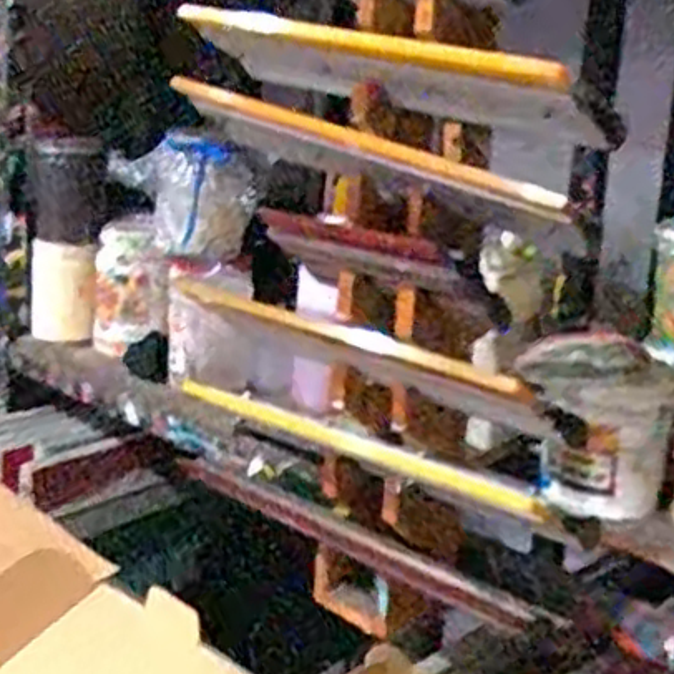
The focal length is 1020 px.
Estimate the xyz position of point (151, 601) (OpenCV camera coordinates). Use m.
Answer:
(-0.124, 0.176, 0.699)

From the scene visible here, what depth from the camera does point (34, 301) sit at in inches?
51.92

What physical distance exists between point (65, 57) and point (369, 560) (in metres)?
0.72

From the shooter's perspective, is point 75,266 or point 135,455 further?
point 75,266

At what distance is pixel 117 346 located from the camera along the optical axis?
1.27 meters

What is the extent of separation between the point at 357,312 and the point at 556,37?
1.055ft

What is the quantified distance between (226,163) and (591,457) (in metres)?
0.50

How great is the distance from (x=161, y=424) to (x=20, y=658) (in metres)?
0.49

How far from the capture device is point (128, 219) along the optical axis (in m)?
1.24

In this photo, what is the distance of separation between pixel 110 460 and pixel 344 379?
46.0 centimetres

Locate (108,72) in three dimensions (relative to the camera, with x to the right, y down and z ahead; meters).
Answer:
(-0.279, -0.324, 1.211)

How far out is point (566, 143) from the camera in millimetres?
970

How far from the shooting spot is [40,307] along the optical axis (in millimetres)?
1324

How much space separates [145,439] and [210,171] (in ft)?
1.03

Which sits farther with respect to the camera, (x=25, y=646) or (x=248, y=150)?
(x=248, y=150)

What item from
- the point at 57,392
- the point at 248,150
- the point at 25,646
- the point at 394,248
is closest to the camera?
the point at 25,646

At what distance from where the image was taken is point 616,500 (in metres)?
0.93

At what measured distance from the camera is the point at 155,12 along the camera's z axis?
1.12 meters

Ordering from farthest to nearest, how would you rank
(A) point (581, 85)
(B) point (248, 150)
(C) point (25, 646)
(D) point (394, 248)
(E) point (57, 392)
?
(E) point (57, 392) > (B) point (248, 150) > (A) point (581, 85) > (D) point (394, 248) > (C) point (25, 646)

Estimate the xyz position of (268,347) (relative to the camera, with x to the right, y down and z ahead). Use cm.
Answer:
(-7.9, 1.1, 116.8)

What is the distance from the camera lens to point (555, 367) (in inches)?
36.98

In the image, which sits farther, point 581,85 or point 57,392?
point 57,392

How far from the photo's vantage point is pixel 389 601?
853mm
